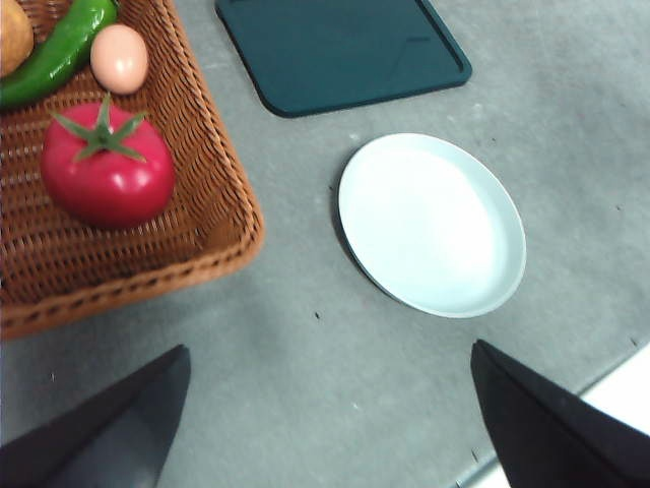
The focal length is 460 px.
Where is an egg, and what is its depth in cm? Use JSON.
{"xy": [120, 58], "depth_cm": 35.7}
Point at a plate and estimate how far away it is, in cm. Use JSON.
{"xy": [431, 224], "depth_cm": 43.7}
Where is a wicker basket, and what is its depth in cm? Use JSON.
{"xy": [218, 219], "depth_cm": 33.7}
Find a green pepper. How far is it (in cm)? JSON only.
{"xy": [56, 51], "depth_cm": 35.4}
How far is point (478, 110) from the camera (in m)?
0.537
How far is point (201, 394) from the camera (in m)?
0.316
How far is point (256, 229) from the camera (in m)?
0.311
